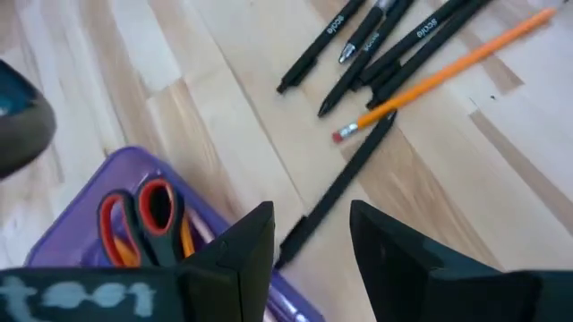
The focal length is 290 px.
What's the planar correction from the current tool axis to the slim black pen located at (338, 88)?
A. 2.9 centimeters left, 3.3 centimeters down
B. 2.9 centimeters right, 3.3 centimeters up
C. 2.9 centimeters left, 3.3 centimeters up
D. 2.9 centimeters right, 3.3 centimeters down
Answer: B
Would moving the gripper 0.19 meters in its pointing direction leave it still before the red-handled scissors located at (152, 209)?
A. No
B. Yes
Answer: A
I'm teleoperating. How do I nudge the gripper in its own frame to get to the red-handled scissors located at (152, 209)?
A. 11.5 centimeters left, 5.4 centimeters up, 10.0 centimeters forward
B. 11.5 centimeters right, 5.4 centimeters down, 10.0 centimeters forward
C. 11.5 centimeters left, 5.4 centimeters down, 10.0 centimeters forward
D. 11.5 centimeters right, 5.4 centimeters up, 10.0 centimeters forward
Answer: C
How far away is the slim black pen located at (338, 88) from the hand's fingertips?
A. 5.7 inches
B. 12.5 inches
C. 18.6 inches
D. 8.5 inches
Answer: A
